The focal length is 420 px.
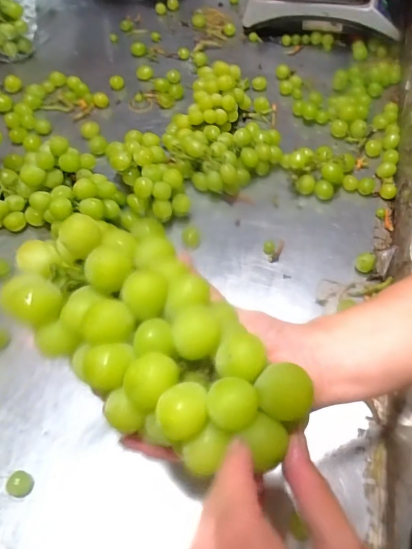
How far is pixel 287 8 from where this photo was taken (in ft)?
2.480

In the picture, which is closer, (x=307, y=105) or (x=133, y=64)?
(x=307, y=105)

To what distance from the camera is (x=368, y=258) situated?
19.83 inches

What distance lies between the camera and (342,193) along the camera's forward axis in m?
0.589

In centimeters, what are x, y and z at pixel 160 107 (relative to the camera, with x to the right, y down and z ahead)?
(-7.3, -27.5, 68.3)

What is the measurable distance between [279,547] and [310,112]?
2.121 feet

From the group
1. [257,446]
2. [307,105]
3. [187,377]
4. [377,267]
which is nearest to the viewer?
[257,446]

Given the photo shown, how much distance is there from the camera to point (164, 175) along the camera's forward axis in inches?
21.46

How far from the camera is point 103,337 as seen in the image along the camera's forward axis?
230 mm

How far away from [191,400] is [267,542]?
2.50 inches

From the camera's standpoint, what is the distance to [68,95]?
706 millimetres

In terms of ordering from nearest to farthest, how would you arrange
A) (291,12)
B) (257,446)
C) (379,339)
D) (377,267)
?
(257,446) → (379,339) → (377,267) → (291,12)

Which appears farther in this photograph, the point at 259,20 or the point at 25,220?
the point at 259,20

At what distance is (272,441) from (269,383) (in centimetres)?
2.5

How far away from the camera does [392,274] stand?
49.4 cm

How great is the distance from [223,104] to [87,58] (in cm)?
33.4

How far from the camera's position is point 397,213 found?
1.777 ft

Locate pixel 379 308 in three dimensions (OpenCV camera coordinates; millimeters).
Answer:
(117, 23, 278)

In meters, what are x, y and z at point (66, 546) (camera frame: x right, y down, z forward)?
(-0.116, 0.228, 0.406)

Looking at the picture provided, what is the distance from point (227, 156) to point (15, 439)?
0.400 meters

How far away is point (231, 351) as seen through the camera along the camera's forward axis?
0.210m

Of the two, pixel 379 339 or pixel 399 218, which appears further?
pixel 399 218

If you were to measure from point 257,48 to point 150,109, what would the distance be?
12.24 inches
